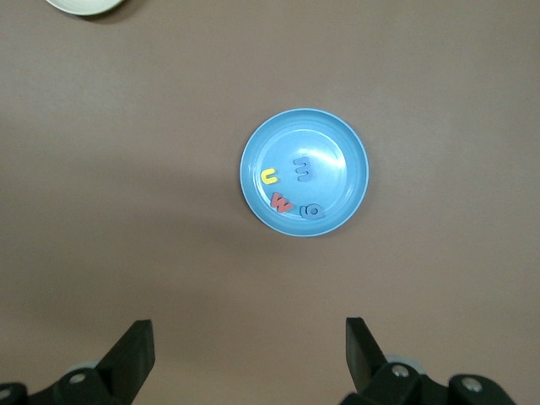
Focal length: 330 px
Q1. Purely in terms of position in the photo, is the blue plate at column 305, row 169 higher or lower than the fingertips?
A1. Higher.

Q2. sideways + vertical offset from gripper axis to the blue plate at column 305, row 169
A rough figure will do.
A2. Right: 7 cm, then up: 7 cm.

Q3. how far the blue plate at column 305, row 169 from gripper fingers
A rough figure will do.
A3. Roughly 38 cm.

